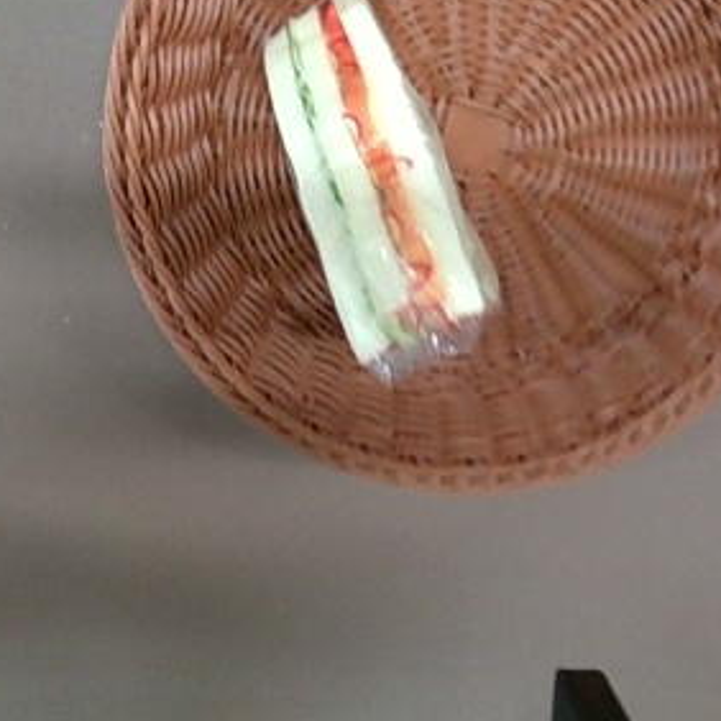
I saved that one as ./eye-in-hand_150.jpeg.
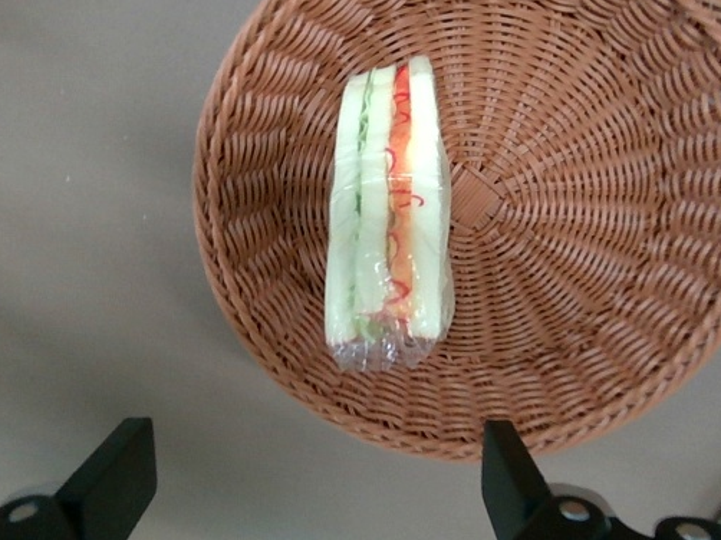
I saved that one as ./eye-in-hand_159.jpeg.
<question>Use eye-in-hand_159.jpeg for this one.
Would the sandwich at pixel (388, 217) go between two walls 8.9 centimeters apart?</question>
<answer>yes</answer>
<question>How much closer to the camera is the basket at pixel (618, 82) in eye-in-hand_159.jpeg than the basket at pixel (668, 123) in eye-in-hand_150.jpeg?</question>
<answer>12.1 centimeters</answer>
